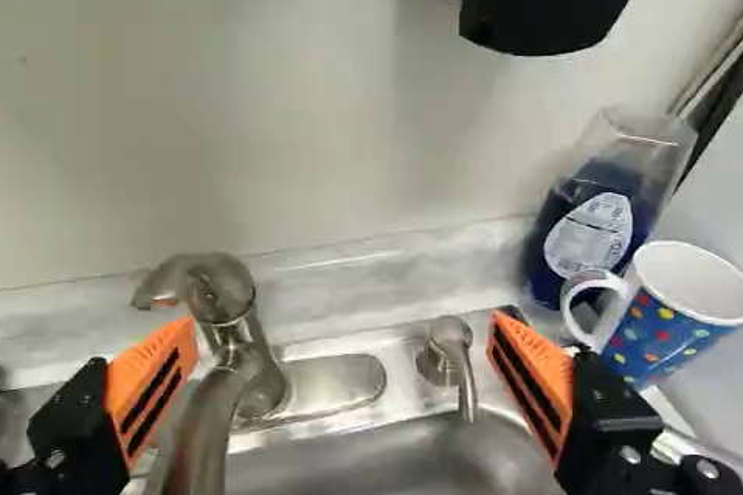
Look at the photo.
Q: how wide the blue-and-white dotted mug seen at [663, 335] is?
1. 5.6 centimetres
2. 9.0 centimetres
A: 2
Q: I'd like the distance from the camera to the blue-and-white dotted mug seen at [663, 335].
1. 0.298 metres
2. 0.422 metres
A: 1
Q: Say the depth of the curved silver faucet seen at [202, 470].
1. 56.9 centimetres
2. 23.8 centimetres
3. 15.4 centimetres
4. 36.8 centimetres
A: 3
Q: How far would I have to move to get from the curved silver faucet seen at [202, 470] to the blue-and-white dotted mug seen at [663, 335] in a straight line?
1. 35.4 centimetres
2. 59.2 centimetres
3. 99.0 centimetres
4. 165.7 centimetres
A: 1
